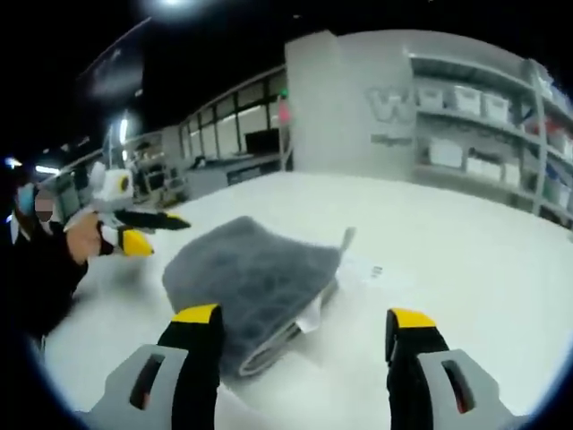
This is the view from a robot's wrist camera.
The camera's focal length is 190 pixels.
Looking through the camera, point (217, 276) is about 17 cm away.
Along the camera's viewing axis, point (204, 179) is 209 cm out.
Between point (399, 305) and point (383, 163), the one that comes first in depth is point (399, 305).
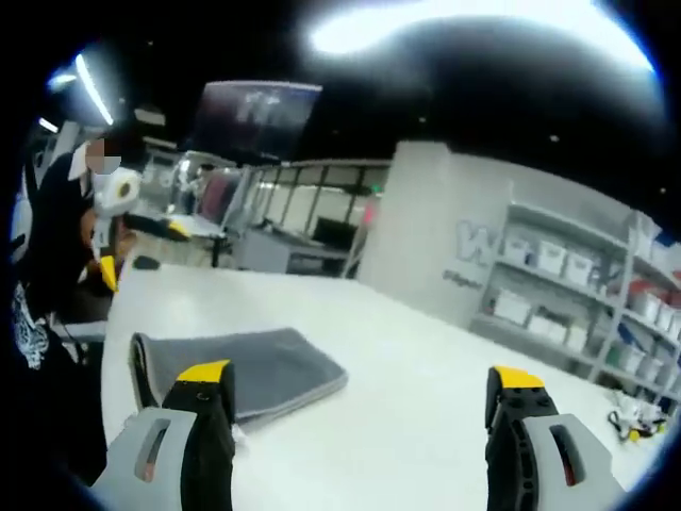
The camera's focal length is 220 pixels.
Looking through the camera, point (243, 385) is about 24 cm away.
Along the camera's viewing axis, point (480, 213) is 240 cm out.
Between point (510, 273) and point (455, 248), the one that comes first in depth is point (510, 273).
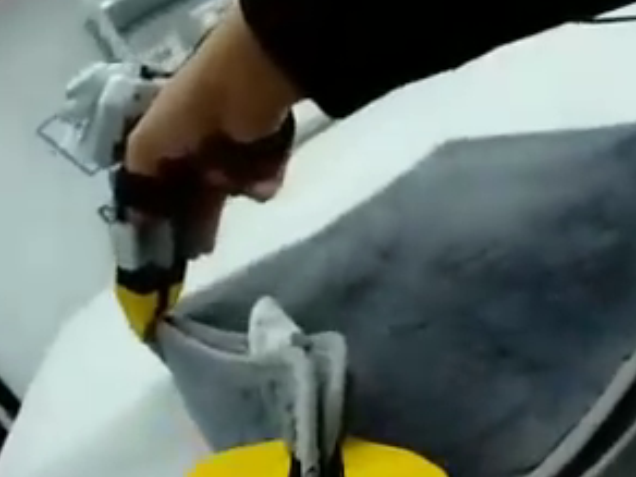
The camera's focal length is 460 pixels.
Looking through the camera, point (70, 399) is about 46 cm away.
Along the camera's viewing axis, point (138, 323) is 30 cm out.
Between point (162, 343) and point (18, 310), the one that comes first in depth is point (162, 343).
